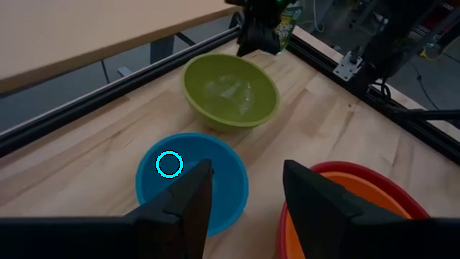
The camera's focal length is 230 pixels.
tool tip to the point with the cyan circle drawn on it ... 27.5 centimeters
